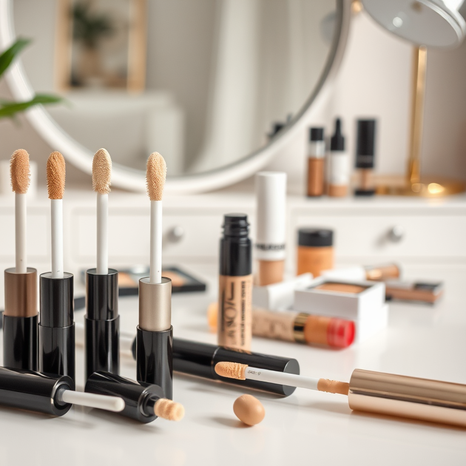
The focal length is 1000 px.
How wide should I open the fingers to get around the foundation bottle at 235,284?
Around 18 millimeters
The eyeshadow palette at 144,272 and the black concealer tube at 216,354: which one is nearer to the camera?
The black concealer tube
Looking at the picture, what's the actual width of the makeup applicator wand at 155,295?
Around 15 millimeters
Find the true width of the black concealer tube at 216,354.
Around 17 millimeters
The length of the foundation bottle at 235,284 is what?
Around 74 millimeters
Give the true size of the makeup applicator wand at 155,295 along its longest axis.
Around 117 millimeters
